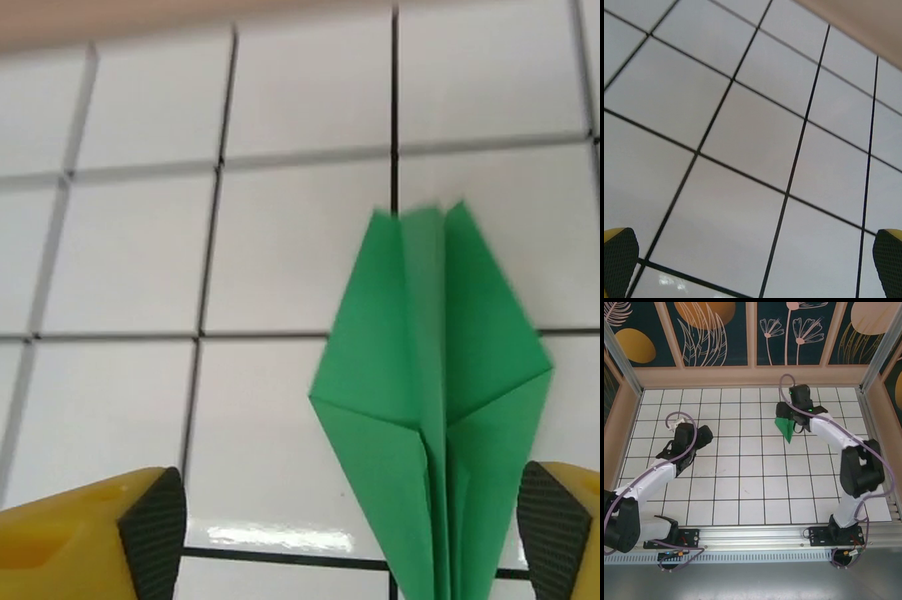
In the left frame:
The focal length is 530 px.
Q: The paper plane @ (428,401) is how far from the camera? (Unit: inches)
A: Close to 9 in.
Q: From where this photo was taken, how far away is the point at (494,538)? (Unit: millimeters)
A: 201 mm from the camera.
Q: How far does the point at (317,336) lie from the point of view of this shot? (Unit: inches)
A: The camera is 10 in from the point at (317,336).
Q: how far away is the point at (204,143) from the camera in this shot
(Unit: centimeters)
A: Estimated at 31 cm.
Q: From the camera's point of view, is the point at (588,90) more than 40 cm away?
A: no
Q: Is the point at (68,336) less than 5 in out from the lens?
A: no
